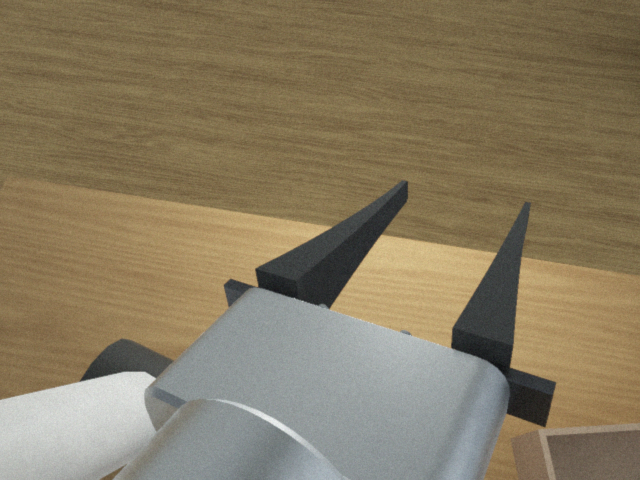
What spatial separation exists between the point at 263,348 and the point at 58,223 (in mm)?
533

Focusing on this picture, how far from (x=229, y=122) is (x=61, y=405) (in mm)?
1388

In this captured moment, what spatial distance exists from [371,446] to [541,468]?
375 millimetres

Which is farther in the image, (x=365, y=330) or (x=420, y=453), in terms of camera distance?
(x=365, y=330)

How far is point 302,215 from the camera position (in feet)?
4.71

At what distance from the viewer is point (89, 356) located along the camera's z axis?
0.56m

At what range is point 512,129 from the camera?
61.37 inches

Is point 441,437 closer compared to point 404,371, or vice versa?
point 441,437

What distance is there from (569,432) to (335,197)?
105.9cm

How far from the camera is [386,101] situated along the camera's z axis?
5.271 feet

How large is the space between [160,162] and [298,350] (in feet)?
4.68

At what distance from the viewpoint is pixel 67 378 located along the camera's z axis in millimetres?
549

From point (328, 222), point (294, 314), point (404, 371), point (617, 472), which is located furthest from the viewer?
point (328, 222)

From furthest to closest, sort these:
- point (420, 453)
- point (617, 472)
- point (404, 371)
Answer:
point (617, 472) → point (404, 371) → point (420, 453)

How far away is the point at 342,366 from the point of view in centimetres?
17.5

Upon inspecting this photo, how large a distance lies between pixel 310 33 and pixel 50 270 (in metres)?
1.36

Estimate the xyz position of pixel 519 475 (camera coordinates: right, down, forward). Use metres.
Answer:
(0.189, 0.223, 0.503)

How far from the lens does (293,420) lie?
0.521 feet

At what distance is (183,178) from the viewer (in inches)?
58.59

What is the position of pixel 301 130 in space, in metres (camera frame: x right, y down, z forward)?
(-0.054, -0.322, 1.560)

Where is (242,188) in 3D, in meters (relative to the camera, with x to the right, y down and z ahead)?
(-0.215, -0.143, 1.473)

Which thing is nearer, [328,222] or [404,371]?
[404,371]

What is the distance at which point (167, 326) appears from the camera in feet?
1.88
